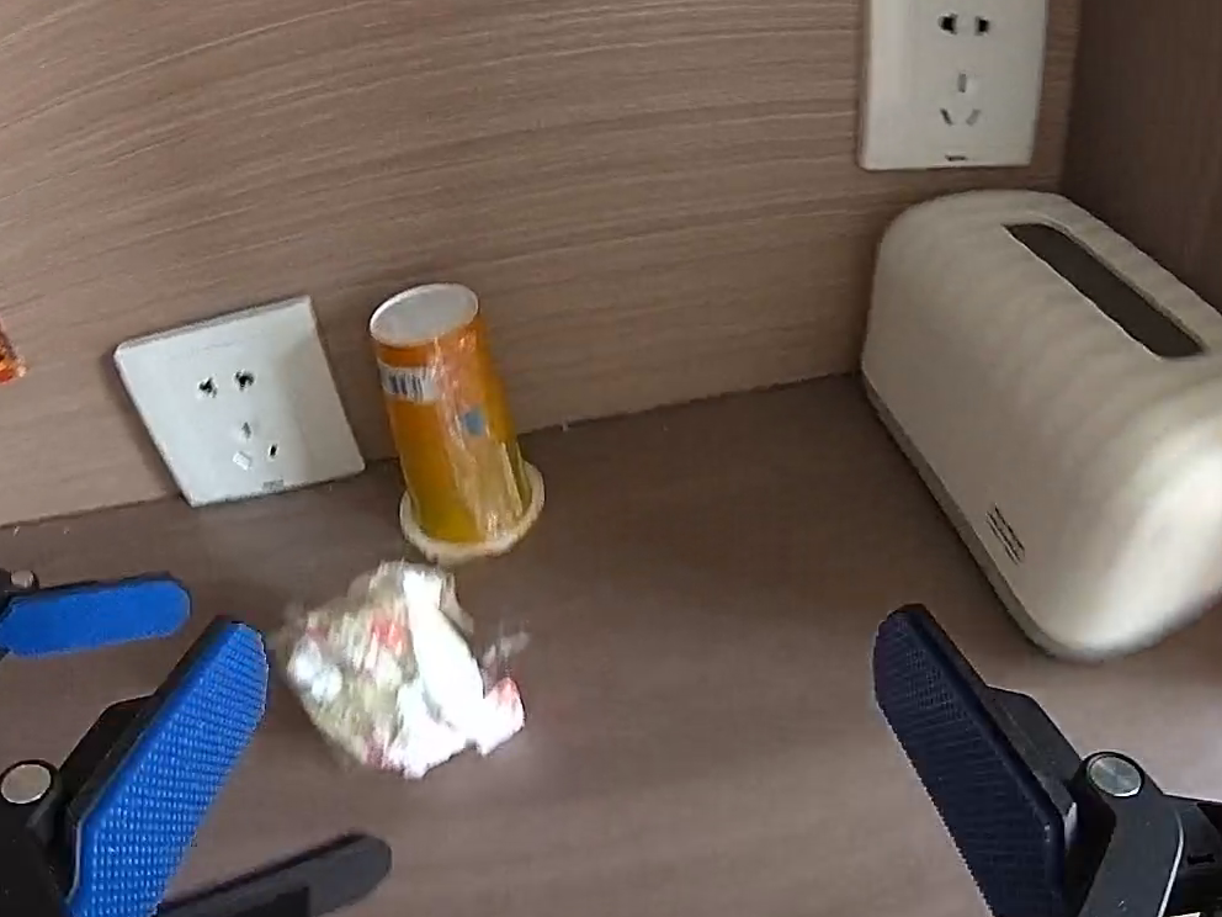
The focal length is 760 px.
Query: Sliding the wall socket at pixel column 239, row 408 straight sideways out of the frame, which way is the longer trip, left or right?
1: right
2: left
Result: 1
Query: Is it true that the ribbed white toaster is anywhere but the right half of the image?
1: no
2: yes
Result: 1
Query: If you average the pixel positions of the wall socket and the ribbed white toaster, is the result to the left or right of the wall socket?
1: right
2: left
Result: 1
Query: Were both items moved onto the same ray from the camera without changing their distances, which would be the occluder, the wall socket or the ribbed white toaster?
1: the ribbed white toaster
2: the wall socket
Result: 1
